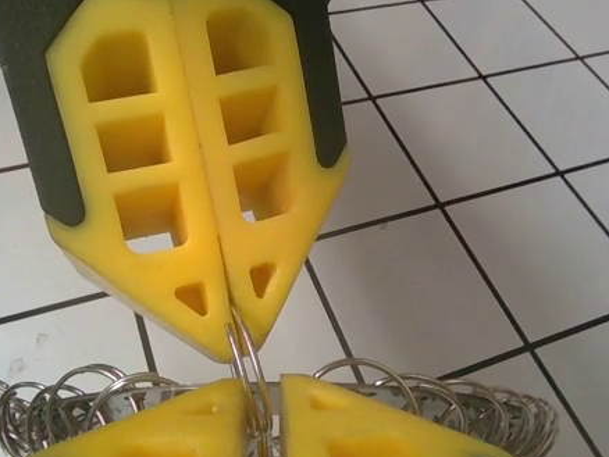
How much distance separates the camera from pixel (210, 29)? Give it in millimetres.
88
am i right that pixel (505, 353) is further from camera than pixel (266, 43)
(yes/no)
Yes.
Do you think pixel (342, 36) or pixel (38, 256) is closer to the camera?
pixel (38, 256)
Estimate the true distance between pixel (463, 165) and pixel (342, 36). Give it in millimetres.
147
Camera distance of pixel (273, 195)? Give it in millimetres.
102
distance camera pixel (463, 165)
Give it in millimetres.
387
